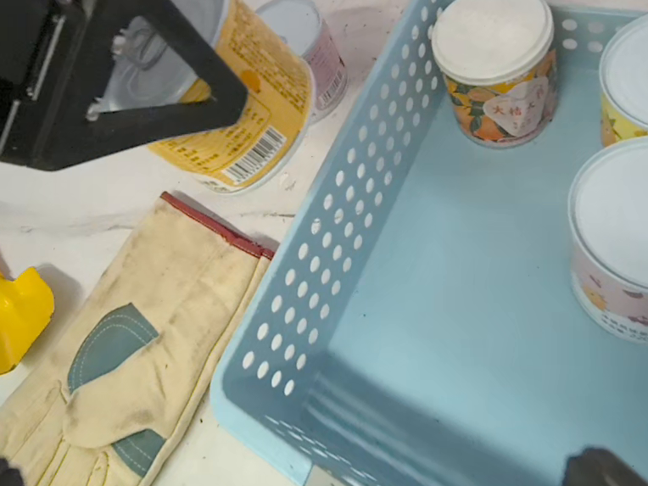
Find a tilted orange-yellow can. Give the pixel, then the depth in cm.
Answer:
(257, 108), 23.8 cm

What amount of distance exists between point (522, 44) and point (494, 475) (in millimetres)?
208

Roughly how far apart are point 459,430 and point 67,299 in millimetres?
316

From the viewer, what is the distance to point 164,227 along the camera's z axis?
437mm

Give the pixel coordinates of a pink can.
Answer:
(299,27)

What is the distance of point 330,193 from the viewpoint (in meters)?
0.320

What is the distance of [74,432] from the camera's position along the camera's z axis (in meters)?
0.382

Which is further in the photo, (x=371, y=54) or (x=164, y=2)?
(x=371, y=54)

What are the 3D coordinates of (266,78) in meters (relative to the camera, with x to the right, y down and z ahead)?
(-0.025, -0.067, 0.240)

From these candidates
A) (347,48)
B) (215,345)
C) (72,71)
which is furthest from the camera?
(347,48)

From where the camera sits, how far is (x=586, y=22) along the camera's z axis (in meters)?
0.341

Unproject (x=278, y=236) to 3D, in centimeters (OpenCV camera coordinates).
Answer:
(-3.3, -0.6, 41.0)

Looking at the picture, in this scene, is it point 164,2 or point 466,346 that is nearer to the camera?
point 164,2

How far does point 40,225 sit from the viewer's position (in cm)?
51.2

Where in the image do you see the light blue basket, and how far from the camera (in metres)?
(435, 332), 0.342 metres

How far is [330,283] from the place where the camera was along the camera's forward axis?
346 mm

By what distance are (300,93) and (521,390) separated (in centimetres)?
18.4

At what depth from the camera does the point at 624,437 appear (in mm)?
292

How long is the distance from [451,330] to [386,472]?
7.9 centimetres

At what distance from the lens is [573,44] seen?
1.176 feet
